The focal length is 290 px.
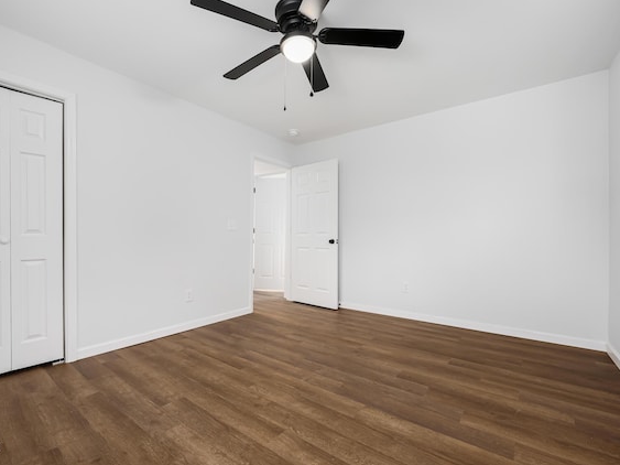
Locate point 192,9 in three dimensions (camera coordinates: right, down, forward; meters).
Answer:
(-0.79, -1.48, 1.90)

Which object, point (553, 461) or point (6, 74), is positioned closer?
point (553, 461)

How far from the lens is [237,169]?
152 inches

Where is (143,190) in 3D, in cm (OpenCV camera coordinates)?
(-167, -42, 284)

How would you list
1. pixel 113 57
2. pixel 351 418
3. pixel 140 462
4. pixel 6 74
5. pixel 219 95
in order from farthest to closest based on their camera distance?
pixel 219 95
pixel 113 57
pixel 6 74
pixel 351 418
pixel 140 462

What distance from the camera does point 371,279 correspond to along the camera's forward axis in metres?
4.14

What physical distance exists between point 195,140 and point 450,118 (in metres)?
3.02

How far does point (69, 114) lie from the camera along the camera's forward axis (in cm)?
233

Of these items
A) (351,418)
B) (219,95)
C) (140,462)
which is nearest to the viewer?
(140,462)

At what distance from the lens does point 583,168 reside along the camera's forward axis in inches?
115

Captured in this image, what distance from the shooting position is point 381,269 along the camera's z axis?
406 cm

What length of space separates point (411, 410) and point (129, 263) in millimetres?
2629

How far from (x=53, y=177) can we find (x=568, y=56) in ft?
14.4

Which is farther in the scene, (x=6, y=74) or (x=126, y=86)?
(x=126, y=86)

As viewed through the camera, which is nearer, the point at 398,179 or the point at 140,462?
the point at 140,462

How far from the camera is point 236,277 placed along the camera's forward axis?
3.83 meters

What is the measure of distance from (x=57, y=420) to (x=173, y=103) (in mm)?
2906

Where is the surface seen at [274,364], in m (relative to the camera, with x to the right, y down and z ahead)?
(-0.30, 1.08, 2.39)

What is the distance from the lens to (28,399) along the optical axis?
1.77 metres

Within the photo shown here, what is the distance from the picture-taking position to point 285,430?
157cm

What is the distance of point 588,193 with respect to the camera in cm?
290

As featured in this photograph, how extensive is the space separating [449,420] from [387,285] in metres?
2.34

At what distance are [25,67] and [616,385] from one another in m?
4.91
